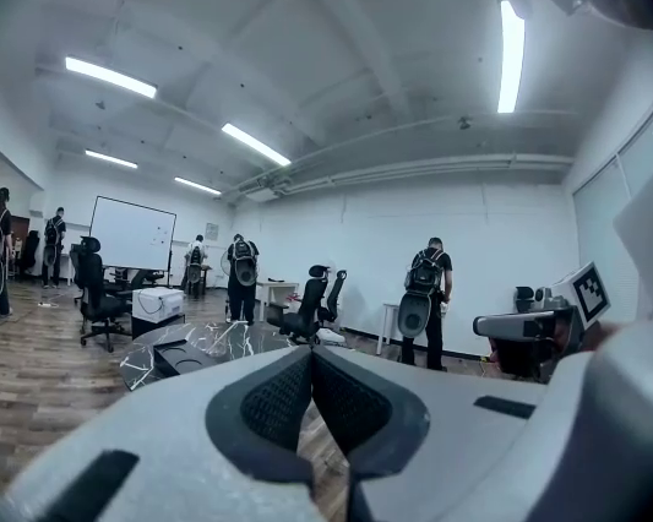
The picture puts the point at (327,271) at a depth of 2.20 m.
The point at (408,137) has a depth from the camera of 2.82 m.
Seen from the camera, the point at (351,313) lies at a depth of 3.37 m.
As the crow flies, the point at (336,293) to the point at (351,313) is 0.73 m.
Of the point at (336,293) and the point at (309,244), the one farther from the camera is the point at (309,244).
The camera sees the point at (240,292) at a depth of 2.84 m.
